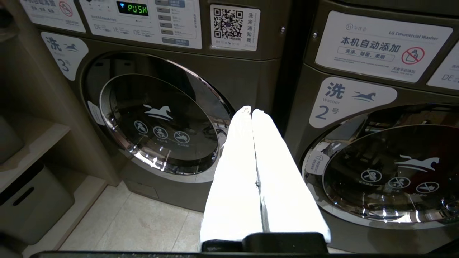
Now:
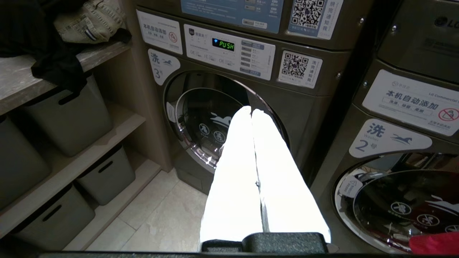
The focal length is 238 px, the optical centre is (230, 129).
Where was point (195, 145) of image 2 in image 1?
[134, 147]
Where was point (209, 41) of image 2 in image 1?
[114, 6]
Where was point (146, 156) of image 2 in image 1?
[86, 172]
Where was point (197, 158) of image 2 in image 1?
[141, 163]
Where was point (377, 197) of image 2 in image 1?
[346, 169]
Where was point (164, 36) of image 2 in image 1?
[54, 10]
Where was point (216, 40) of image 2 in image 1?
[122, 3]
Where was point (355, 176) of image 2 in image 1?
[320, 150]
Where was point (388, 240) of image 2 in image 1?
[363, 211]
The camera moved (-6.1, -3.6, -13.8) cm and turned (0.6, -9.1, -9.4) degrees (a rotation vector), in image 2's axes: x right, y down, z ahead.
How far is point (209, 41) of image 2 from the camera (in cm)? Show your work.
Match in image 1: (114, 6)
Lens distortion: small
With the camera's turn undone = (114, 6) rotated by (-0.6, 9.1, 9.4) degrees = (178, 2)
Shift in y = 2 − 41 = -39 px
Pixels from centre = 2 − 129 = -127 px
Depth = (focal length × move down − pixels from centre × move ahead) ÷ shift = (238 × (-3.6) − (-127) × (-13.8)) ÷ (-39) = (-856.8 − 1752.6) ÷ (-39) = -2609.4 ÷ (-39) = 66.9 cm
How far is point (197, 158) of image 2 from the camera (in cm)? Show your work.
Match in image 1: (141, 163)
Lens distortion: small
With the camera's turn undone = (141, 163) rotated by (-0.6, 9.1, 9.4) degrees = (177, 153)
Shift in x = 177 − 197 = -20 px
Pixels from centre = 177 − 230 = -53 px
Depth = (focal length × move right − pixels from centre × move ahead) ÷ shift = (238 × (-6.1) − (-53) × (-13.8)) ÷ (-20) = (-1451.8 − 731.4) ÷ (-20) = -2183.2 ÷ (-20) = 109.2 cm
